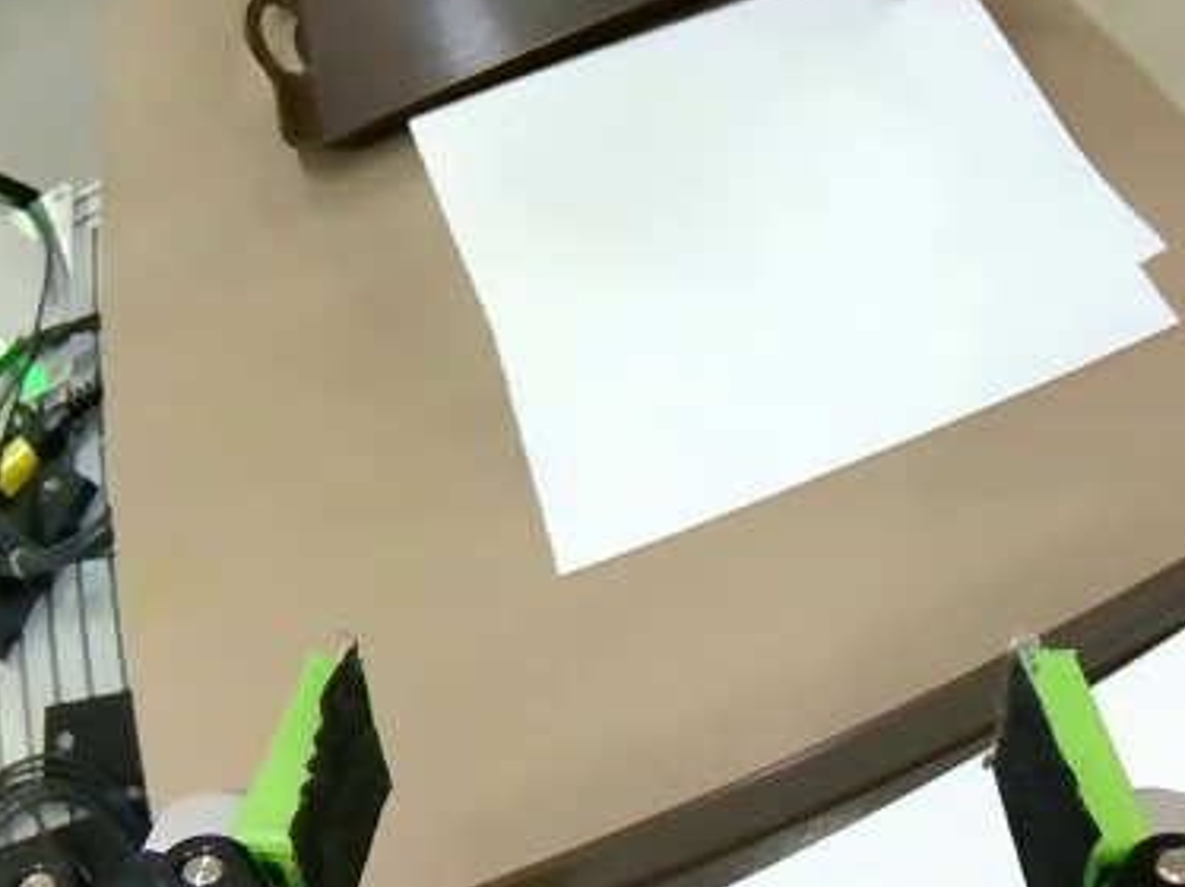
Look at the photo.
If I'm looking through this camera, how far away is the sheet at column 787, row 232?
a: 28.4 cm
b: 39.8 cm
c: 55.8 cm
c
Width of the sheet at column 787, row 232 please.
a: 30.4 cm
b: 14.8 cm
c: 3.5 cm
d: 7.2 cm
a
